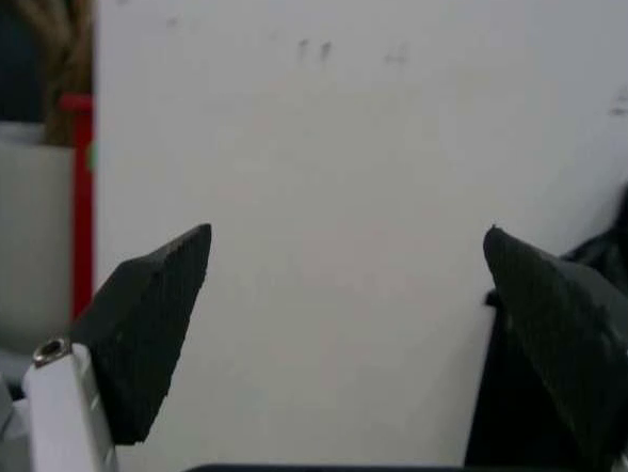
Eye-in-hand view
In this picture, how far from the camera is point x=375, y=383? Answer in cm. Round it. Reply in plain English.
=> Seen from the camera, point x=375, y=383 lies at a depth of 51 cm.
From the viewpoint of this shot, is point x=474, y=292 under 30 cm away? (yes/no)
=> no
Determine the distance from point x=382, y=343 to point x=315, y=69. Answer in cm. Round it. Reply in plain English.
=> Measured point to point, point x=382, y=343 and point x=315, y=69 are 30 cm apart.
